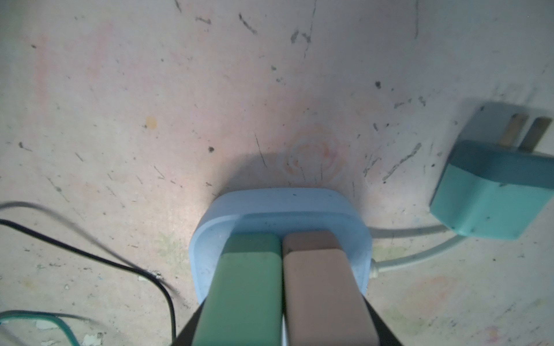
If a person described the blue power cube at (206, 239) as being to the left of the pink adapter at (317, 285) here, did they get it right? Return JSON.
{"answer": "yes"}
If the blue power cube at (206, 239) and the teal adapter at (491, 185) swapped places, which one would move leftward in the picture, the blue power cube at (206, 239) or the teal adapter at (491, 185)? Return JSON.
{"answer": "the teal adapter"}
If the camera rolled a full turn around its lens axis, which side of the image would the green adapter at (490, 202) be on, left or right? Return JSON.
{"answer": "right"}
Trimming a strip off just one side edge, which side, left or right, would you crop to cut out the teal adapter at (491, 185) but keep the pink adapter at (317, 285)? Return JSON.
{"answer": "right"}
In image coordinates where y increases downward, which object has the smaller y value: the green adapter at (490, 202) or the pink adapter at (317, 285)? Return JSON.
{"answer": "the green adapter"}
